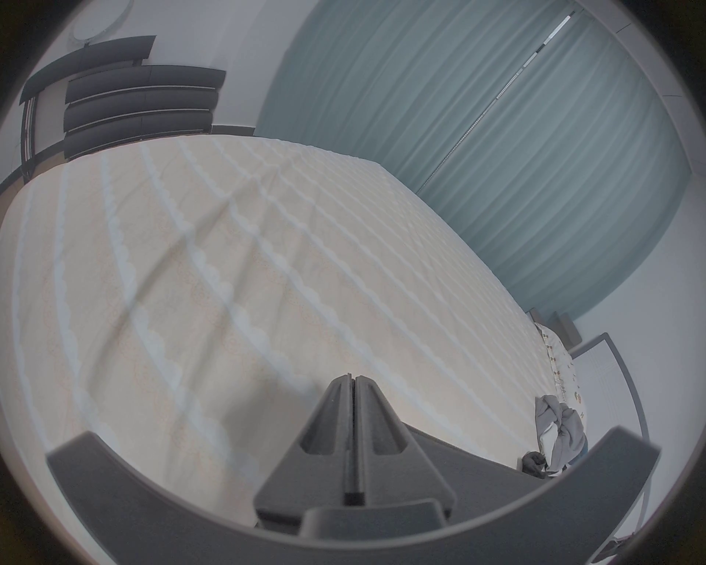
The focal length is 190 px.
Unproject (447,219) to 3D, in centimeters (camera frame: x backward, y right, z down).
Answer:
(-122.4, 67.0, -44.9)

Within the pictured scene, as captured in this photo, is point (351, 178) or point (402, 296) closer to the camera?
point (402, 296)

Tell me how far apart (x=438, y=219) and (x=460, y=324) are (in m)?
0.687

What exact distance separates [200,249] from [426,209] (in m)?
0.949

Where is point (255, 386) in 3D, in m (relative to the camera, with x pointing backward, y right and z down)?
(-0.132, -0.078, 0.083)

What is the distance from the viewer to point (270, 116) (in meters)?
1.408

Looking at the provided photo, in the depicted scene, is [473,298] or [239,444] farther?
[473,298]

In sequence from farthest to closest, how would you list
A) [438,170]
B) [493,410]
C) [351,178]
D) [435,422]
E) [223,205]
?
[438,170]
[351,178]
[493,410]
[223,205]
[435,422]

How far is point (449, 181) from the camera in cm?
109.4

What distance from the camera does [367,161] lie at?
89.5cm

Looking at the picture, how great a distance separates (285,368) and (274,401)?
0.030 m

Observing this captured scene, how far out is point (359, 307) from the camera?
0.245 meters

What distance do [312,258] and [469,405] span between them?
32.5 centimetres

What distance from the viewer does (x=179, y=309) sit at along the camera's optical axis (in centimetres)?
13.0

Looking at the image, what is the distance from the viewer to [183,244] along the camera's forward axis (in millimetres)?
160

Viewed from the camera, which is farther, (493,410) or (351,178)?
(351,178)

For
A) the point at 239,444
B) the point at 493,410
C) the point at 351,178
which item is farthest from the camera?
the point at 351,178

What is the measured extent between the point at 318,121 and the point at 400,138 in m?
0.720

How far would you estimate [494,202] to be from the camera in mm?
1021

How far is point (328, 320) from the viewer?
0.208m

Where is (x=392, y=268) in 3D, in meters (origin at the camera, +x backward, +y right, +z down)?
(-0.345, 0.073, -0.026)

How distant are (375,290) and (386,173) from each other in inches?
36.13

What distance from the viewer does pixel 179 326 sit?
0.401 ft
